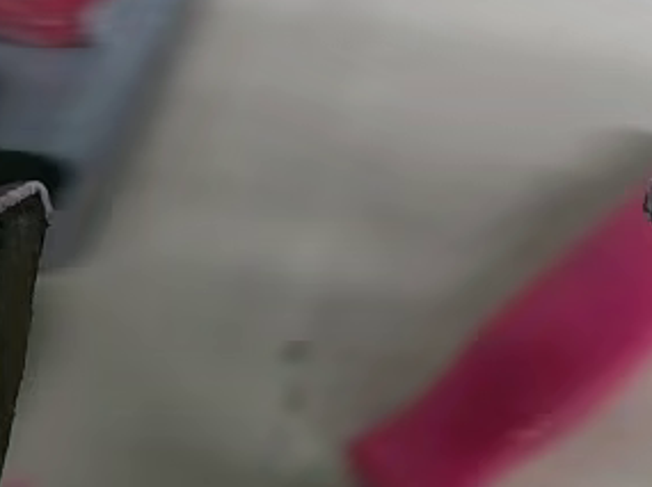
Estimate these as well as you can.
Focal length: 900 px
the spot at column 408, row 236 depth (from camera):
16.2cm
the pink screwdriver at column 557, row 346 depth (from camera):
13.8cm
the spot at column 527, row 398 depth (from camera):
13.5cm
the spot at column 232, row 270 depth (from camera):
15.8cm
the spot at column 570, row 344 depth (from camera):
13.8cm
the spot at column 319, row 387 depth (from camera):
14.8cm
